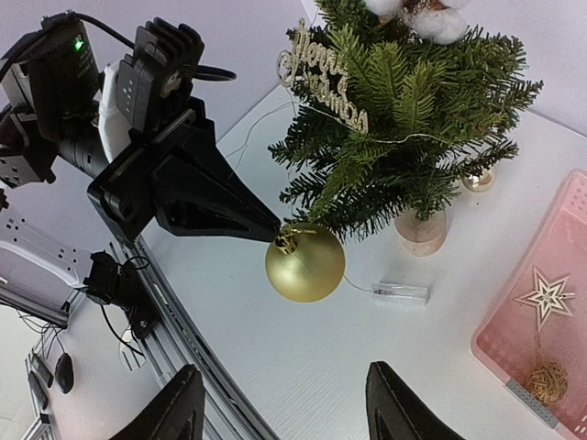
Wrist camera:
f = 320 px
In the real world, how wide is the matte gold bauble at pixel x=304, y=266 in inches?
Maybe 2.1 inches.
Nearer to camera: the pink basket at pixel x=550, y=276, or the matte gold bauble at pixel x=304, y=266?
The matte gold bauble sits closer.
